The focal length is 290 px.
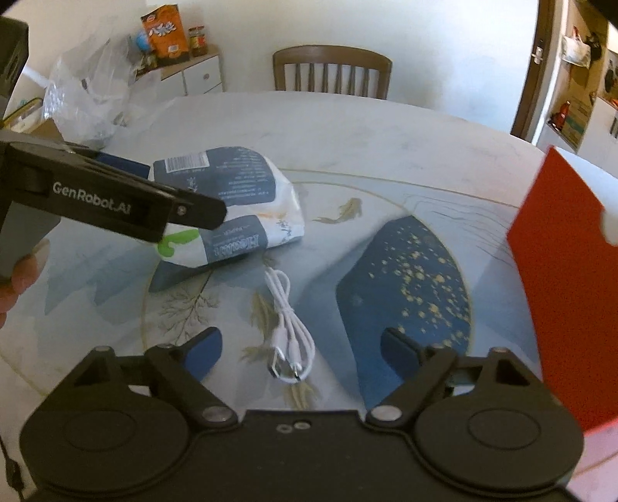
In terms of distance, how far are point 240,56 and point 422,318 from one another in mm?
1247

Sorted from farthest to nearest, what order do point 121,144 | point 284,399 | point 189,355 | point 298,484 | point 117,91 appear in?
point 117,91, point 121,144, point 284,399, point 189,355, point 298,484

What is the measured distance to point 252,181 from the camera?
20.8cm

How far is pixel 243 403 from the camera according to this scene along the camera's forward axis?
0.492ft

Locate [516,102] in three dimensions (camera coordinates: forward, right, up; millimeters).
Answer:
(828, 911, 696)

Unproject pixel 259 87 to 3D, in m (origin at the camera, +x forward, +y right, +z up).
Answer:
(1.064, -0.193, 0.768)

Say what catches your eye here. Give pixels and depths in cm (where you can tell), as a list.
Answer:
- mat (406,270): 21.3 cm
- tissue pack (232,205)
- white cable (288,328)

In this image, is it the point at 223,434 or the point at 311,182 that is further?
the point at 311,182

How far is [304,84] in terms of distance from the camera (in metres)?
1.01

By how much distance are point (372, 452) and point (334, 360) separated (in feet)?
0.41

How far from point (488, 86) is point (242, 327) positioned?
1.29m

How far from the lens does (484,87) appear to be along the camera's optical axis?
2.751 feet

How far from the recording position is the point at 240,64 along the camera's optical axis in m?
0.99

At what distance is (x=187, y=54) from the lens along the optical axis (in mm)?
803

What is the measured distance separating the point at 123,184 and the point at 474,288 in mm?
237

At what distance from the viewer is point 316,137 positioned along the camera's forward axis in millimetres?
358

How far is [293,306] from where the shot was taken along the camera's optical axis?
19.3 cm

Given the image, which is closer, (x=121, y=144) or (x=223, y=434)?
(x=223, y=434)
